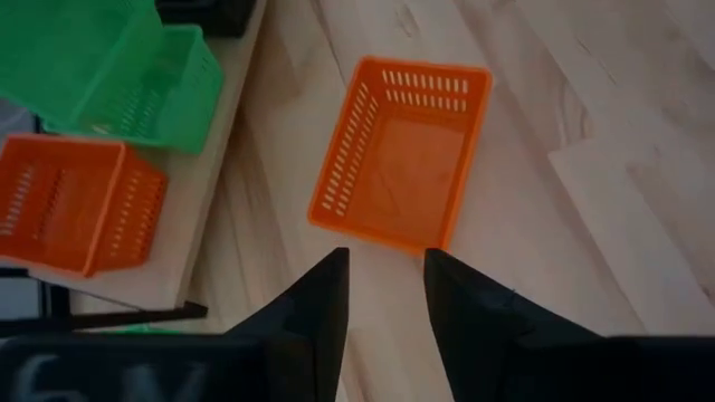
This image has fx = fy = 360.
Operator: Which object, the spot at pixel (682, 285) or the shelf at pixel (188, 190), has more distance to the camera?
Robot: the shelf at pixel (188, 190)
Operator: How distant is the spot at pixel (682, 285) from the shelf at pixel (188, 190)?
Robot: 413 mm
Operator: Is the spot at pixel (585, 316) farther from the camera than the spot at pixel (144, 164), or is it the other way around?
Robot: the spot at pixel (144, 164)
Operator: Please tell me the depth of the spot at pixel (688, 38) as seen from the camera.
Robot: 298 mm
